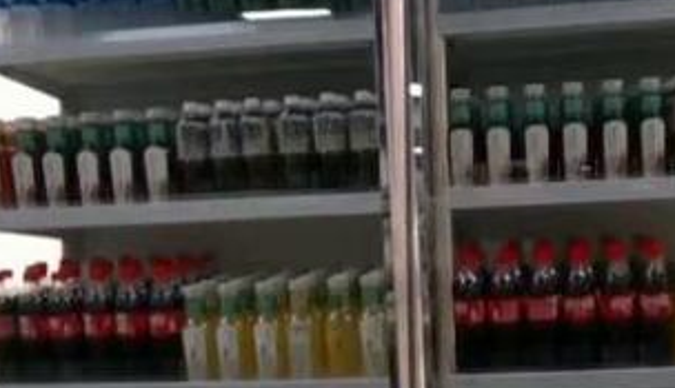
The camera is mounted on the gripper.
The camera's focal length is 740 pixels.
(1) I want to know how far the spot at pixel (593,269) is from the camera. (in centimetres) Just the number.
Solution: 134.9
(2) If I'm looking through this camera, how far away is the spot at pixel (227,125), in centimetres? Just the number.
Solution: 154.9
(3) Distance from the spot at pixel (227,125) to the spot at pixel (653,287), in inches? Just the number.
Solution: 35.0
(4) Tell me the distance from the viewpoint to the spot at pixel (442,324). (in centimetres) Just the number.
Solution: 138.0
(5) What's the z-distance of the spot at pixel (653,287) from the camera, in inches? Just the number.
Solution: 50.7
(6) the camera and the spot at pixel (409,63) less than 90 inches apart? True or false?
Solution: true
